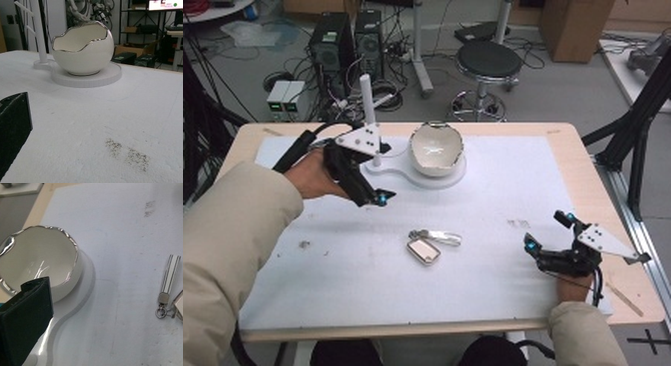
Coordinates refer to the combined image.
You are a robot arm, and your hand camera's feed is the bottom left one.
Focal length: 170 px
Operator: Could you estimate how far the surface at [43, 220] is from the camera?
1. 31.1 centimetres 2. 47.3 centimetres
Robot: 2. 47.3 centimetres
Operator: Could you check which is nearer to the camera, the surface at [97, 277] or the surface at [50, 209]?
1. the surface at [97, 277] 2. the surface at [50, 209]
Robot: 1. the surface at [97, 277]
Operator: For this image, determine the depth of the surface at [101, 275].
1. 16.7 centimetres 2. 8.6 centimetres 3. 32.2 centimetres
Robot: 3. 32.2 centimetres
